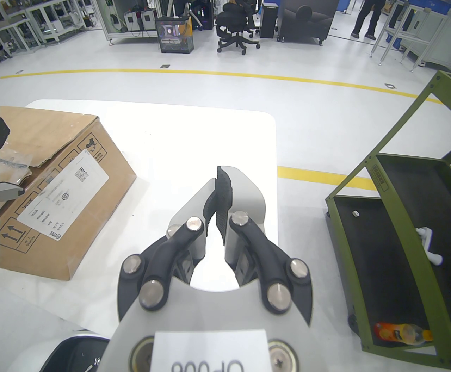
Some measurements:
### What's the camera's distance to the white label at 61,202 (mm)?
249 millimeters

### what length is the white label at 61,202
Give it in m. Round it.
0.13 meters

